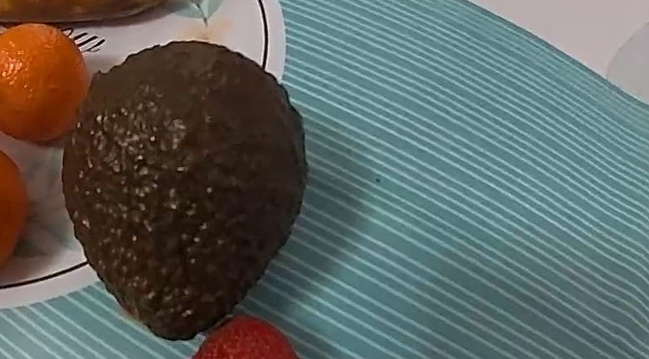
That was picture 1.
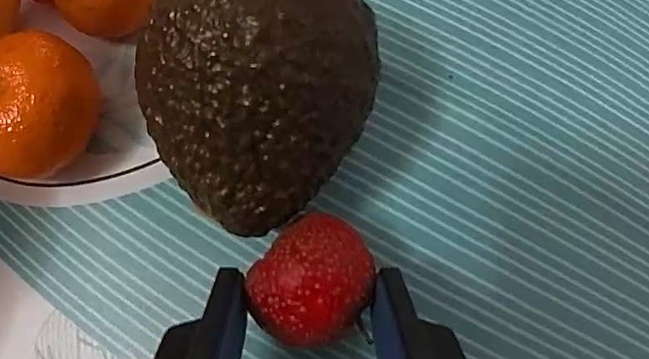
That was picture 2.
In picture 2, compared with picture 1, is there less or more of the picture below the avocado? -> More
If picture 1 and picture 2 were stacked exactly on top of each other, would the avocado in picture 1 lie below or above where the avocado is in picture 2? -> Below
